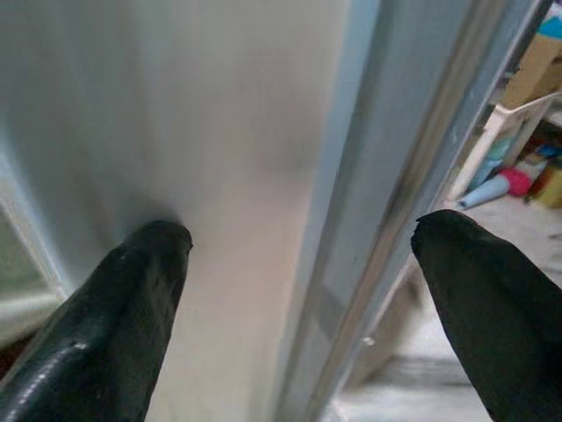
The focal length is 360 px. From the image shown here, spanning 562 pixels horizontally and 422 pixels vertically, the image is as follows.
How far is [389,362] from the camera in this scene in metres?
0.867

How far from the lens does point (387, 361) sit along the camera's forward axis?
0.868 m

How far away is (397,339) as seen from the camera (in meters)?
0.895

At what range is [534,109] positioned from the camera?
3.511ft

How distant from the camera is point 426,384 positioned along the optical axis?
85.1 cm

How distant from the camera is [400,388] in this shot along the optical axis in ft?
2.762
